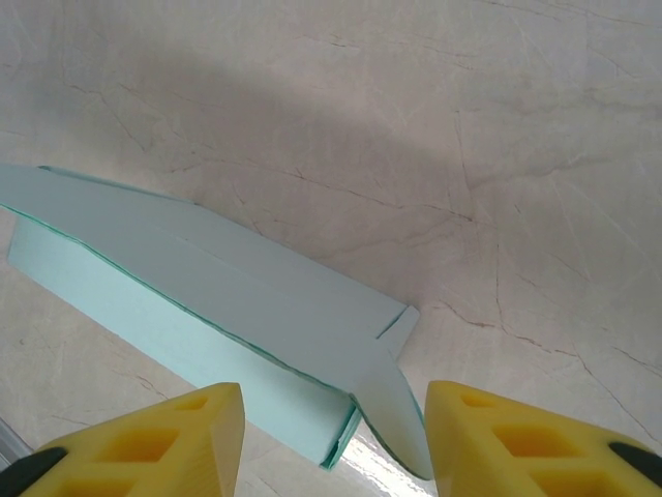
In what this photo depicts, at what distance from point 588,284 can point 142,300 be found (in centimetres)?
19.6

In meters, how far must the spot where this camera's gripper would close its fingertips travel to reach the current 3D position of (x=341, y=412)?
0.027

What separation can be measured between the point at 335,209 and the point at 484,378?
0.386 feet

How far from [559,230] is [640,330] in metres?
0.058

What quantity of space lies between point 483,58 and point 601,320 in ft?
0.473

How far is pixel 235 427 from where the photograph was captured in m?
0.088

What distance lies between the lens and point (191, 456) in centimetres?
6.3

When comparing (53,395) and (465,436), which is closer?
(465,436)

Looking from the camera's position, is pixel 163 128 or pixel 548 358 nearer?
pixel 548 358

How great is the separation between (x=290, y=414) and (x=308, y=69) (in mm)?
196

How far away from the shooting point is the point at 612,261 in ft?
0.626

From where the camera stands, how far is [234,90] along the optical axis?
253 millimetres

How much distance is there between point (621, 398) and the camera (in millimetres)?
186

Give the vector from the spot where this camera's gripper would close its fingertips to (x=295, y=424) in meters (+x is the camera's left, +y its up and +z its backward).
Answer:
(0.011, -0.017, -0.029)

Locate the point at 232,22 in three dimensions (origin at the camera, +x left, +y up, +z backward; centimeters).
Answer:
(6.0, 14.5, -25.7)

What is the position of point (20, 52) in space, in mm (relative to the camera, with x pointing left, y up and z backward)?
(233, 150, -307)

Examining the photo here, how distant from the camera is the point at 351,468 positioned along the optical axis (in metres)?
0.218

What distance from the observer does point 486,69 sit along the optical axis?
212 millimetres

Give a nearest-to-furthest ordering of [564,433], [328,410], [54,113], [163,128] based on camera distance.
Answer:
[564,433]
[328,410]
[163,128]
[54,113]

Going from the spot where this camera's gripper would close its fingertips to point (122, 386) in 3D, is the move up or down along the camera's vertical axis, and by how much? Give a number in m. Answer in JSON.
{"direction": "down", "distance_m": 0.054}

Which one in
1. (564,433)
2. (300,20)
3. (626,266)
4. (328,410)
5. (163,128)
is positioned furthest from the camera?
(163,128)

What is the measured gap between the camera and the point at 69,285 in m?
0.148

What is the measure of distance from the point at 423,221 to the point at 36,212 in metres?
0.169

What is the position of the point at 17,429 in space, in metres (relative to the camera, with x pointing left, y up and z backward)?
(0.218, -0.126, -0.284)

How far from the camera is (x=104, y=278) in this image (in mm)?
142

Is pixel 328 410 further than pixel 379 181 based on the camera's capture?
No

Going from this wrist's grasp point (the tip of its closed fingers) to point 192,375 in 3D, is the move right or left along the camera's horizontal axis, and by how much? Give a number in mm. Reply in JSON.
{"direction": "left", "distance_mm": 45}
